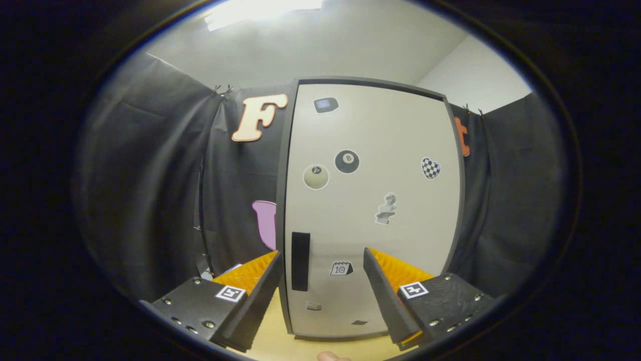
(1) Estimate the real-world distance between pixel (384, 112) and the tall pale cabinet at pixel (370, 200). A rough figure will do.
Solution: I'd say 7 inches.
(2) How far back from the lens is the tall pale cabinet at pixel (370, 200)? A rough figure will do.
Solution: Maybe 10 inches.
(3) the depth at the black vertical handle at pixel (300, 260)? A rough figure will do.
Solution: Roughly 10 inches from the viewpoint.
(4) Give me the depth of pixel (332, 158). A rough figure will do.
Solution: Roughly 10 inches from the viewpoint.
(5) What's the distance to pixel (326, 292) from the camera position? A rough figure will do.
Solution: 10 inches from the camera.
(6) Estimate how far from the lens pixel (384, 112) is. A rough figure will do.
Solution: Close to 10 inches.
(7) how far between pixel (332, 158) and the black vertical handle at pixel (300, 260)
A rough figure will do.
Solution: Estimated: 8 inches.
